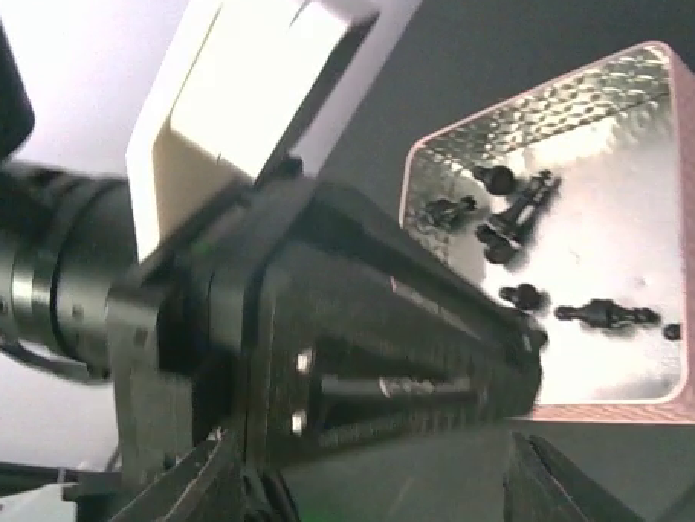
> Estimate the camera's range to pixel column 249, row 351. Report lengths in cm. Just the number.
15
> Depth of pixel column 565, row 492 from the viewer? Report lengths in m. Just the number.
0.07
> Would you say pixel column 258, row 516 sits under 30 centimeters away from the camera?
No
